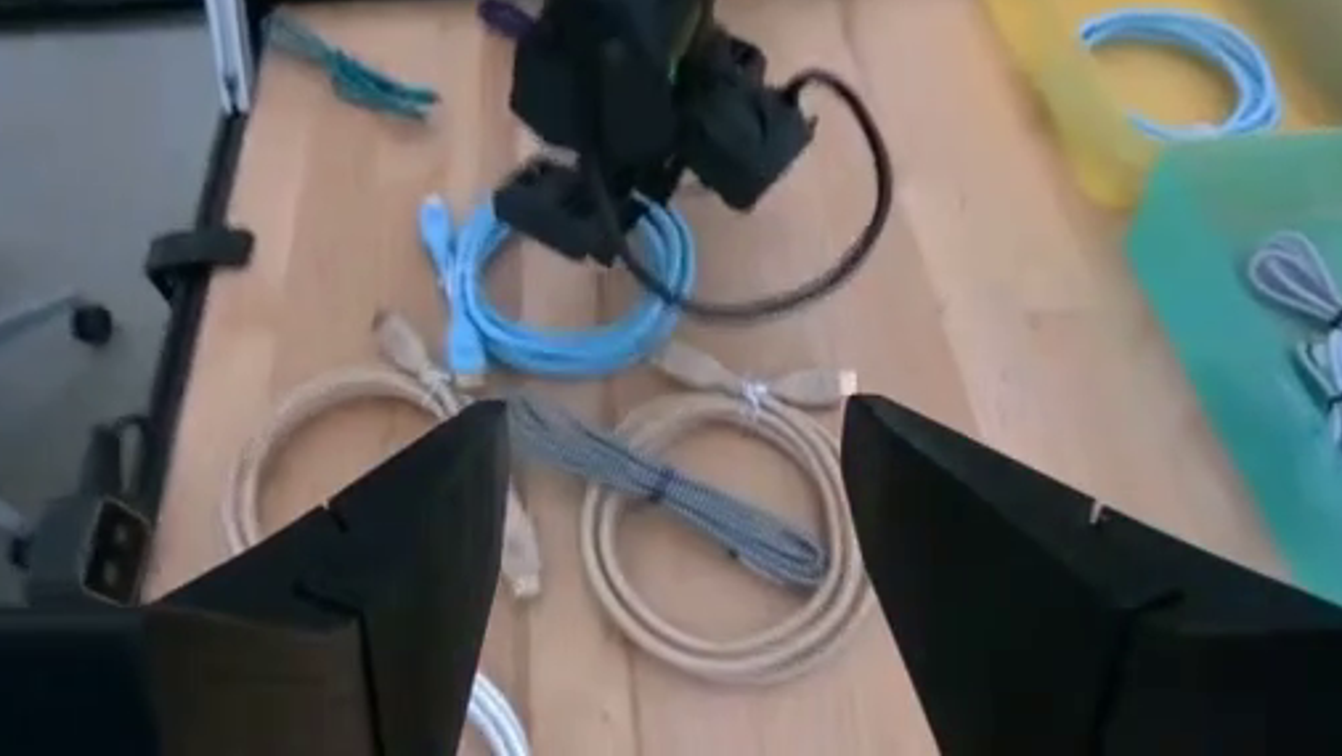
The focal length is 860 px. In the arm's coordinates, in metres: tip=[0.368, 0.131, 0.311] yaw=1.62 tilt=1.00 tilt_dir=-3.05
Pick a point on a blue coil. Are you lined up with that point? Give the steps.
Blue coil: at (574, 311)
Going straight down, the gripper lands: below the image
Error right in the image ~ -0.042 m
Error up in the image ~ 0.231 m
Image right, in the arm's axes = (cos(yaw), sin(yaw)) = (cos(1.62), sin(1.62)) = (-0.049, 0.999)
Image up, in the arm's axes = (-sin(yaw), cos(yaw)) = (-0.999, -0.049)
Move = error right * image right + error up * image up = -0.042 * (-0.049, 0.999) + 0.231 * (-0.999, -0.049) = (-0.229, -0.053) m
Goal = tip + move = (0.368, 0.131) + (-0.229, -0.053) = (0.139, 0.078) m
Length of the move = sqrt((-0.229)**2 + (-0.053)**2) = 0.235 m
Lined up (within 0.02 m)? 0.235 >= 0.02, so no
